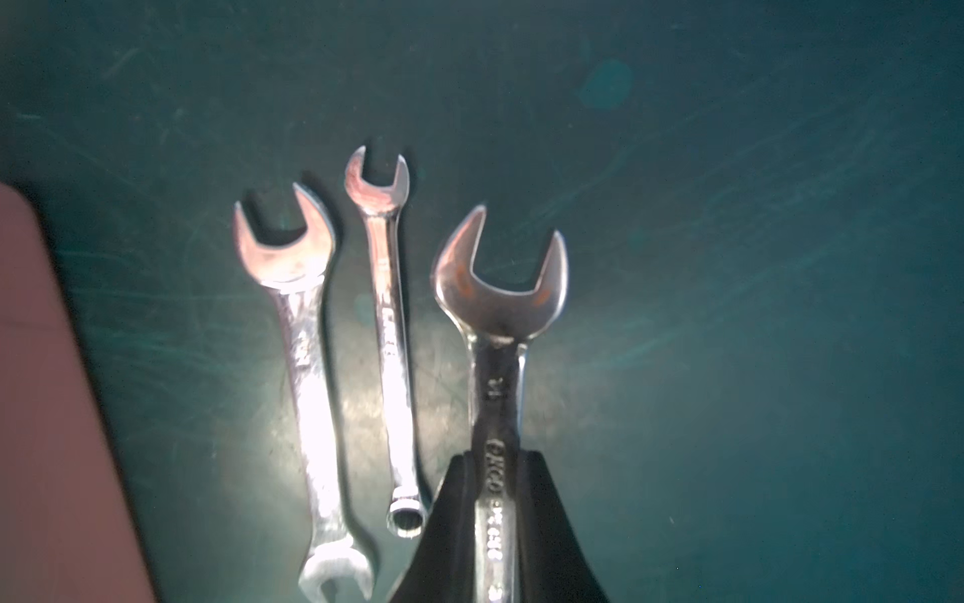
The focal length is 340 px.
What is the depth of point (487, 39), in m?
0.116
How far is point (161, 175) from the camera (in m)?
0.117
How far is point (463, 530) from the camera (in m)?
0.066
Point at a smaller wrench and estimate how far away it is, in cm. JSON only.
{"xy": [379, 202], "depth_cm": 12.2}
